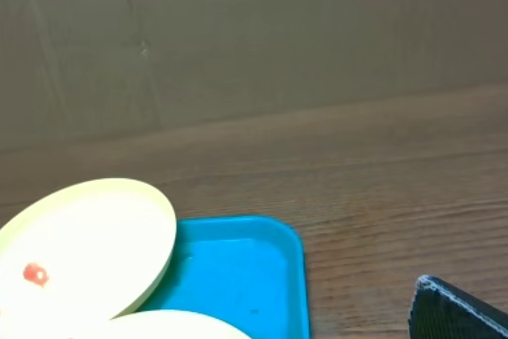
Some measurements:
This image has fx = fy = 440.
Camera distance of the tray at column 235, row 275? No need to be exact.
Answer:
The camera is 14 inches from the tray at column 235, row 275.
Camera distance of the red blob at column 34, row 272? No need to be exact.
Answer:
The camera is 15 inches from the red blob at column 34, row 272.
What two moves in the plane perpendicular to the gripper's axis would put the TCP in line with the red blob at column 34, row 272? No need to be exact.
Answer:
The alignment correction needed for the red blob at column 34, row 272 in gripper coordinates is 6 inches to the left and 8 inches down.
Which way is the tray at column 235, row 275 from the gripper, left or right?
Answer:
Right!
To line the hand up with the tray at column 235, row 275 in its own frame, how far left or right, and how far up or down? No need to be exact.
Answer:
The sideways and vertical offset from the gripper's axis to the tray at column 235, row 275 is 1 inch to the right and 7 inches down.
